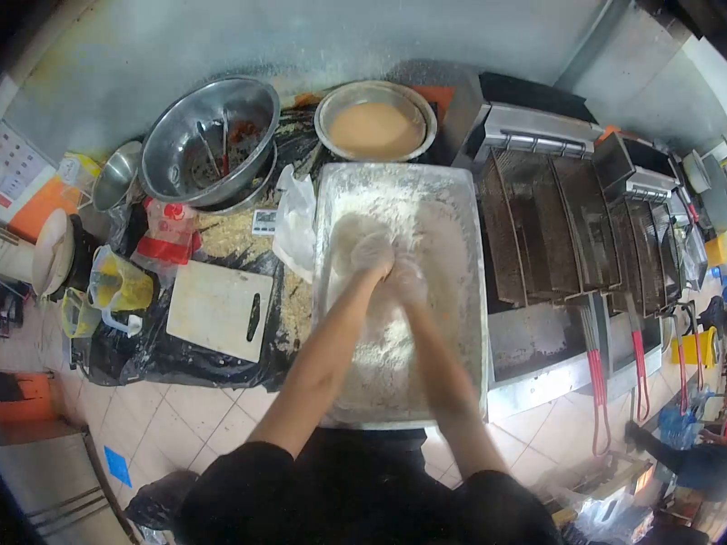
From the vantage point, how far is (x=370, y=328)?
0.589m

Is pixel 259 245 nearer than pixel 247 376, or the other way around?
pixel 247 376

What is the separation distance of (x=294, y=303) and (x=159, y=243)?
0.435 m

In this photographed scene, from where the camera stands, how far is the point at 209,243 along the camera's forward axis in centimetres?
67.2

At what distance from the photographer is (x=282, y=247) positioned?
0.598 metres

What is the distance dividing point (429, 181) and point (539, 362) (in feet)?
1.826

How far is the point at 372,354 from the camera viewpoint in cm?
58.3

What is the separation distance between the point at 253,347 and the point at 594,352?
710 mm

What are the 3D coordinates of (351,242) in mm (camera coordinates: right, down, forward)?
(-28, -70, 666)

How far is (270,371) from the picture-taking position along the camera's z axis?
61.1cm

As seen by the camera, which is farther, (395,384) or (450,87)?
(450,87)

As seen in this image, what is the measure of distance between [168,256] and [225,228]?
0.186 meters

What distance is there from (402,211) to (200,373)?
0.659 m

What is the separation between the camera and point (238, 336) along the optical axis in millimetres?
622

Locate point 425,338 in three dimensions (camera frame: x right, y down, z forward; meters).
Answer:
(0.103, 0.111, 0.457)

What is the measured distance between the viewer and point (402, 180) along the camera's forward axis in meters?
0.601

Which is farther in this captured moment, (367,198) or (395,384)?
(367,198)

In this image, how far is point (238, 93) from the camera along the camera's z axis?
0.573m

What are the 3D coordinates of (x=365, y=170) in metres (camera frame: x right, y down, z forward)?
(0.003, -0.218, 0.574)

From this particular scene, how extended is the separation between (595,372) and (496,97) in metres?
0.555

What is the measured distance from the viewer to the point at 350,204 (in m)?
0.665
